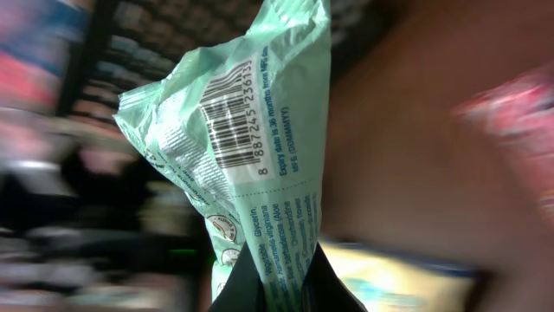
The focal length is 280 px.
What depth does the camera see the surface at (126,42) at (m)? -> 0.290 meters.
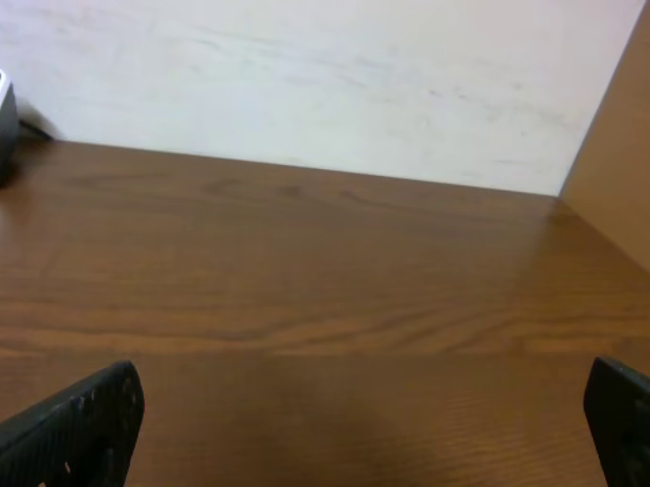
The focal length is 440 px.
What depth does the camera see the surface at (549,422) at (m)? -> 0.289 meters.
